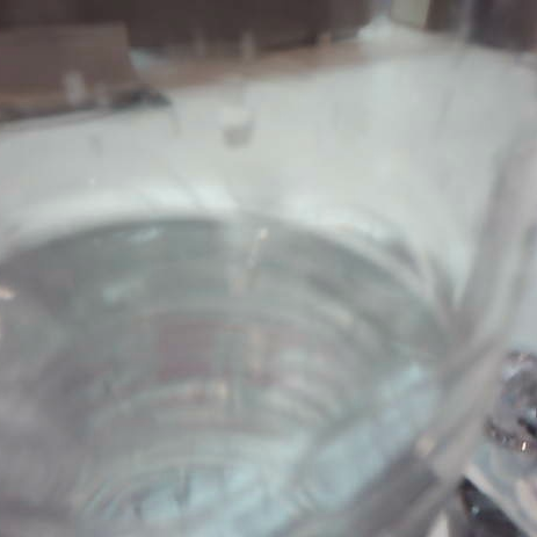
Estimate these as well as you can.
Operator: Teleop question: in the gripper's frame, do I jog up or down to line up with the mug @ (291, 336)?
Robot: Down.
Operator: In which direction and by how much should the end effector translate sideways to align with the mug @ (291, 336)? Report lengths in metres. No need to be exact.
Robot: Right 0.01 meters.
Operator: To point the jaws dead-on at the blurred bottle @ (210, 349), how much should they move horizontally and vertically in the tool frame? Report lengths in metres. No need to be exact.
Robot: Left 0.03 meters / down 0.07 meters.
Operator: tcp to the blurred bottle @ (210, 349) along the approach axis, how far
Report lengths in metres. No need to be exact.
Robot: 0.14 meters.
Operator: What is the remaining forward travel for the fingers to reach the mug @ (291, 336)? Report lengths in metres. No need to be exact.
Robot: 0.15 meters.
